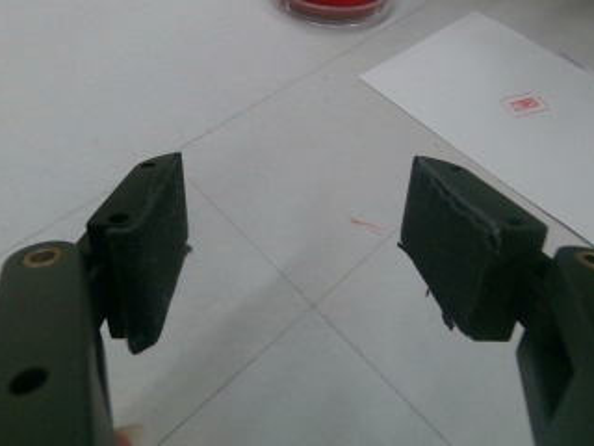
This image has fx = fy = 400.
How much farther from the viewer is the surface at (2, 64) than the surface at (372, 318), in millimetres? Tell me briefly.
by 51mm
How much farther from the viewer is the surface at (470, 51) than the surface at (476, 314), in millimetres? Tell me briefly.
by 160mm
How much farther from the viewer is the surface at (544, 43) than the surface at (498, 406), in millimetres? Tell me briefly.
by 109mm
